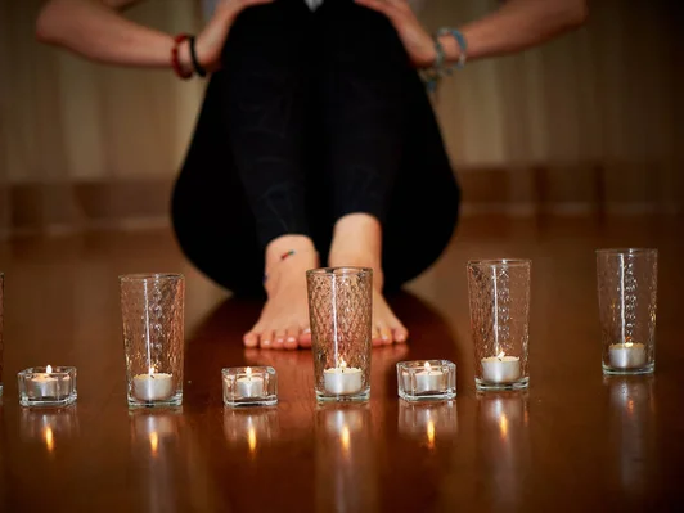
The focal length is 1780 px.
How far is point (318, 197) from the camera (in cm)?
258.5
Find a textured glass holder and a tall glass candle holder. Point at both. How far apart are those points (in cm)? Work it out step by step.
Textured glass holder: at (341, 332), depth ≈ 179.6 cm
Tall glass candle holder: at (153, 337), depth ≈ 179.7 cm
Difference in the image plane ≈ 18.9 cm
Depth difference = 179.7 − 179.6 = 0.1 cm
Distance = √(difference in the image plane² + depth difference²) = √(18.9² + 0.1²) = 18.9 cm
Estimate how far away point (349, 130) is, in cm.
235.2
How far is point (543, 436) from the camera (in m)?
1.630
